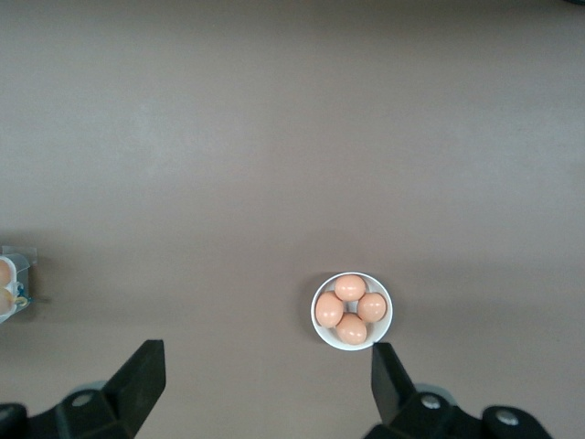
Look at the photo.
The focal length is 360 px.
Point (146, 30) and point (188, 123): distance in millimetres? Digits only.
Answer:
153
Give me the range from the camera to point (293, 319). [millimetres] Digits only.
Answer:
569
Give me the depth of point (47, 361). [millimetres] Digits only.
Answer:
593
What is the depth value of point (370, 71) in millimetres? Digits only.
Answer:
526
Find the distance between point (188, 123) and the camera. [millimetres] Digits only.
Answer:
544
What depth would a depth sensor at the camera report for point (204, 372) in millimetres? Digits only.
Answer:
585
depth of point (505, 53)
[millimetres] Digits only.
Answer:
517
